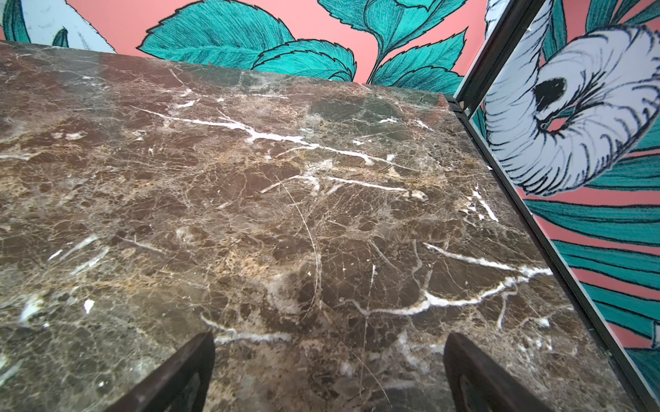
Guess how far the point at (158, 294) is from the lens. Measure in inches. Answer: 6.2 inches or so.
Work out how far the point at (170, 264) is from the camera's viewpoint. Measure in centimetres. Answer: 16.9 centimetres.
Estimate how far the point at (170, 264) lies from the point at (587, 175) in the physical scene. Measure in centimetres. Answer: Straight line: 41.8 centimetres.
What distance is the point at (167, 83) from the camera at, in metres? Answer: Roughly 0.298 metres from the viewpoint.
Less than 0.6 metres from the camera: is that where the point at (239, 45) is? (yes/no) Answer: yes
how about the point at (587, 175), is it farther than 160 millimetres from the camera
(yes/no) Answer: yes
